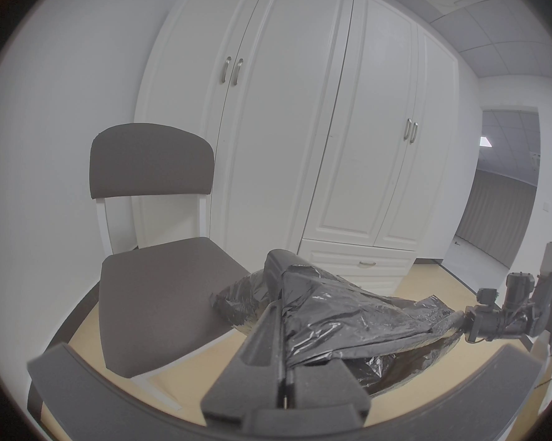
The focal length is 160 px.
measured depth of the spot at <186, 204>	61.9 cm.
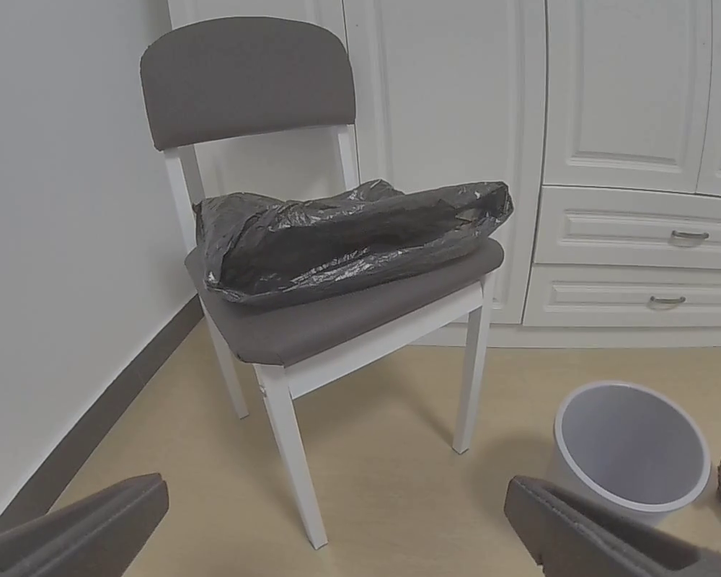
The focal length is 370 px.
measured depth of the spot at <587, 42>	60.7 cm.
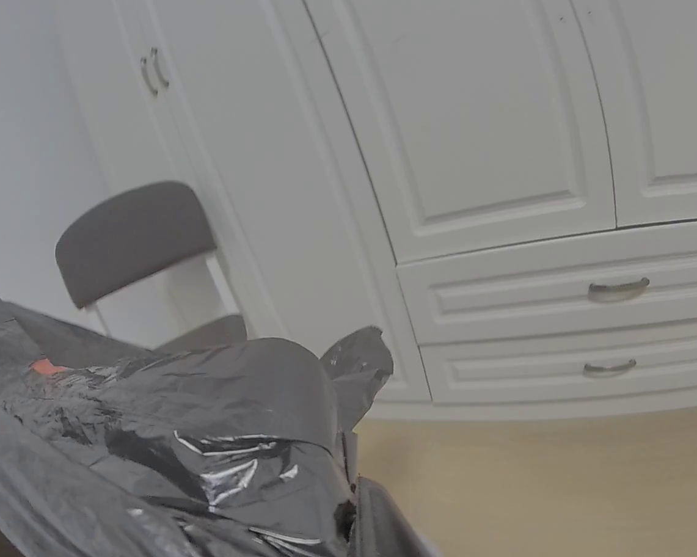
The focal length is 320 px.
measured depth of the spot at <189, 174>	71.4 cm.
